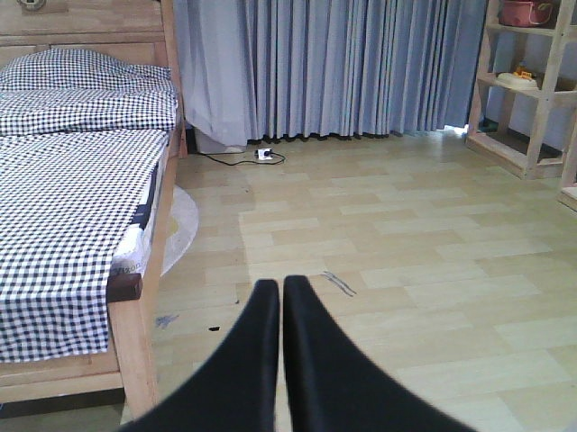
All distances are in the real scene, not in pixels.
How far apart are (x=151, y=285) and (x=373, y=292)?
29.90 inches

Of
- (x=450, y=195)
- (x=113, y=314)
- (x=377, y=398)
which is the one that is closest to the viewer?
(x=377, y=398)

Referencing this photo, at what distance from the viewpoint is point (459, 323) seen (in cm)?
140.0

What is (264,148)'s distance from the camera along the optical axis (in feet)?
9.548

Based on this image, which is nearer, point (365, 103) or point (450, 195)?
point (450, 195)

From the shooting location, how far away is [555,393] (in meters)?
1.264

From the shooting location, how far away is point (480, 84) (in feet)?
10.156

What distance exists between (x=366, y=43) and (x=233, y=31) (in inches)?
39.21

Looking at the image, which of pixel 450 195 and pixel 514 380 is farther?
pixel 450 195

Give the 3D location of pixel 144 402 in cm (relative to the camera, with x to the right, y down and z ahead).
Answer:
(-28.9, 44.0, 96.3)

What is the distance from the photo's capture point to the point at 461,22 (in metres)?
3.150

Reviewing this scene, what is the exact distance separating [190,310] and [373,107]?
2.322 m

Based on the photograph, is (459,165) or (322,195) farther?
(459,165)

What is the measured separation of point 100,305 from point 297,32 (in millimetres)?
2264

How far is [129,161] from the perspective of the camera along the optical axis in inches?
60.64

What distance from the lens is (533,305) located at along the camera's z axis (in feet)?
5.310

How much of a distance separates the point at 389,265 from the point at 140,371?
1042 millimetres

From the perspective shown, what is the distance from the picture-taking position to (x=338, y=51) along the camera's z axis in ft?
10.209

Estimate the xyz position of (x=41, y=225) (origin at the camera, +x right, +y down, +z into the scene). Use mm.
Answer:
(-589, 70, 1115)

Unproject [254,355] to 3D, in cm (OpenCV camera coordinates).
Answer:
(-0.5, 2.9, 8.2)

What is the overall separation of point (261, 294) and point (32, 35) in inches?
116.46

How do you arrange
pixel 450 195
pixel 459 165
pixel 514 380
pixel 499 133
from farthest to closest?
1. pixel 499 133
2. pixel 459 165
3. pixel 450 195
4. pixel 514 380

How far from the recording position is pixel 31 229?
3.588 ft
